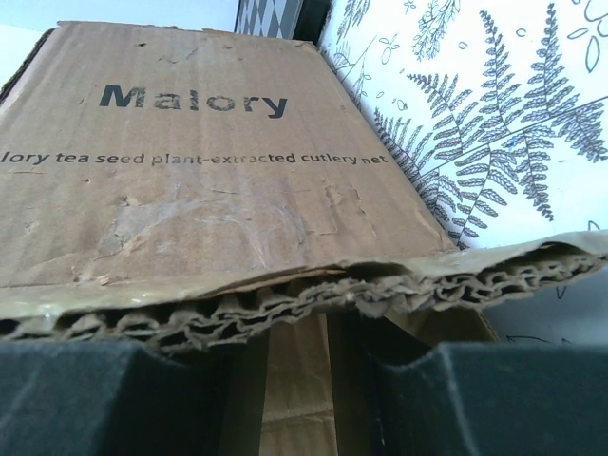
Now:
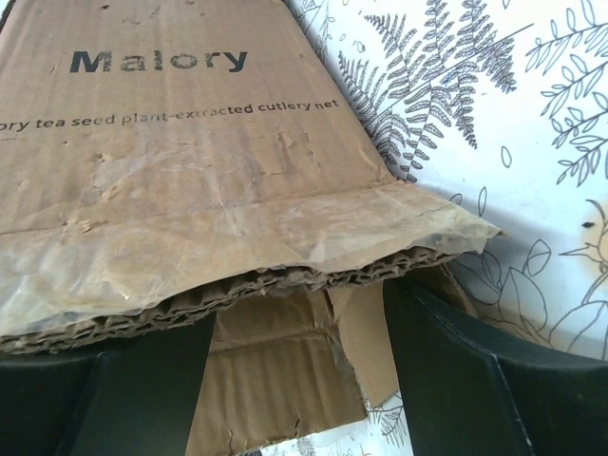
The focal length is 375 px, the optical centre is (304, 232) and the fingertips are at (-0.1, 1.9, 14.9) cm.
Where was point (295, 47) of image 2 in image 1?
[336, 98]
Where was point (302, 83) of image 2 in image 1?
[346, 135]
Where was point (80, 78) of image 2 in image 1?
[109, 112]
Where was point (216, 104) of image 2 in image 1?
[255, 151]
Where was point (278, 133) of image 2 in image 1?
[325, 187]
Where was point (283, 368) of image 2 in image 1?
[302, 454]
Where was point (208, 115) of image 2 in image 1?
[247, 162]
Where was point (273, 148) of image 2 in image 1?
[320, 204]
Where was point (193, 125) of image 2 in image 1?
[230, 172]
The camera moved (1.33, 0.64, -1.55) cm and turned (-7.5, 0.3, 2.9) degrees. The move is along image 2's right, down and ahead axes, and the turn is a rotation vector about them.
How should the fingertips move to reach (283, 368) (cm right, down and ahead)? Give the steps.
Match in image 1: (302, 454)
Lens distortion: small
Without the rotation = (302, 454) rotated by (7.5, -0.3, -2.9) degrees = (310, 392)
Disparity in x = 310 - 283 = 27 px
Pixels from centre = 310 - 304 = 6 px
Depth = (focal length * move right - pixels from centre * move ahead) / disparity = (375 * 1.33 - 6 * (-1.55)) / 27 = (498.75 - (-9.3)) / 27 = 508.05 / 27 = 18.8 cm
Right of the camera = (x - centre x) * depth / focal length = (283 - 304) * 18.8 / 375 = -1.1 cm
Down from the camera = (y - centre y) * depth / focal length = (368 - 232) * 18.8 / 375 = 6.8 cm
From the fingertips = (right, down, depth) - fingertips = (-1.1, 6.8, 18.8) - (-0.1, 1.9, 14.9) = (-1.0, 4.9, 3.9) cm
Would the fingertips close on that exact spot? no
